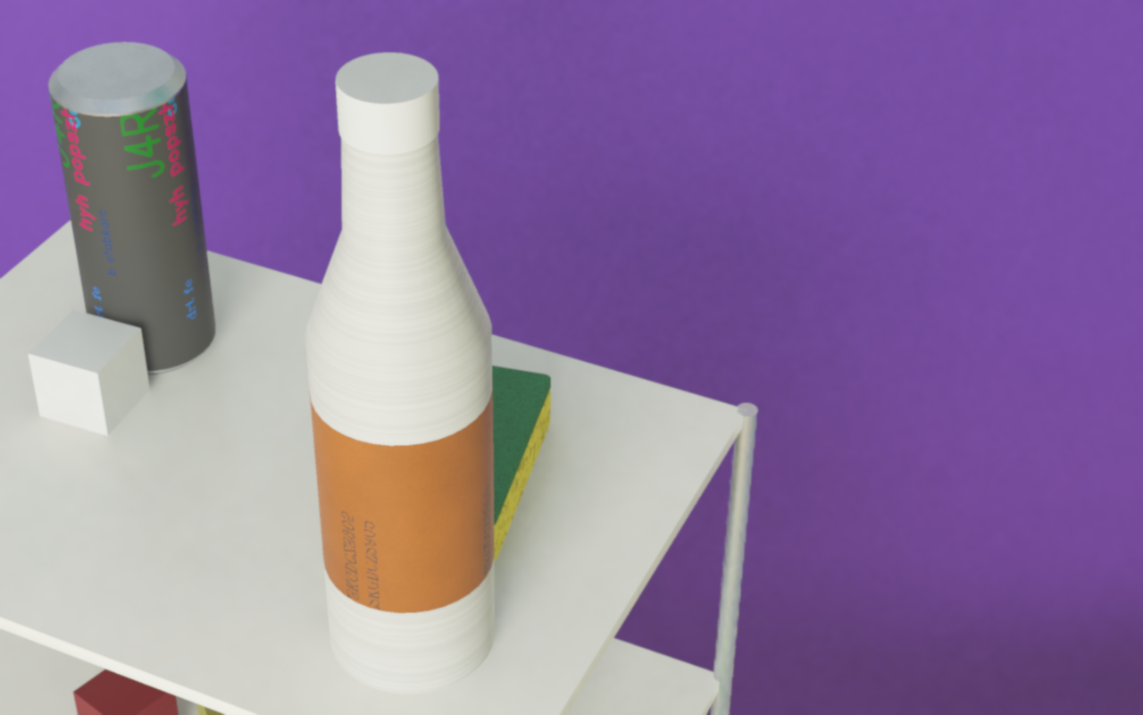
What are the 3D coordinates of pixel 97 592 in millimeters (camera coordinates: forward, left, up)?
(739, 176, -87)

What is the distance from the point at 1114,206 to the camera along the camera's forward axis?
1386 millimetres

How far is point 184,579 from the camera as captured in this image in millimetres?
745

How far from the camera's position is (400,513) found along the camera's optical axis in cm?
64.9

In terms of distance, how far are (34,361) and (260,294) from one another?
12.1cm

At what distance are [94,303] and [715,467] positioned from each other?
26.5cm

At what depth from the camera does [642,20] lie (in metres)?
1.261

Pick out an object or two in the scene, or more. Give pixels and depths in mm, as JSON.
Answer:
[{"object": "bottle", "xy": [401, 400], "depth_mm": 620}]

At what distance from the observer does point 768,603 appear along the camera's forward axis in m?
1.596

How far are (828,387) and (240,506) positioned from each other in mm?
756

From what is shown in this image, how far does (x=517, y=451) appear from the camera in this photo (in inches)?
30.16

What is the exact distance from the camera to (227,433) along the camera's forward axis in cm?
81.2

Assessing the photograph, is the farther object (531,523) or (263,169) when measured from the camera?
(263,169)

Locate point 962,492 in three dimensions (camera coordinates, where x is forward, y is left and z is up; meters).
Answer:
(1.540, -0.303, -0.104)

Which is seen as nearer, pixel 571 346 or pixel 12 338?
pixel 12 338

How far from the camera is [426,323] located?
613 millimetres

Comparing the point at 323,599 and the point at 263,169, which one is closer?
the point at 323,599

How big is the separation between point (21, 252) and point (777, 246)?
0.512 metres
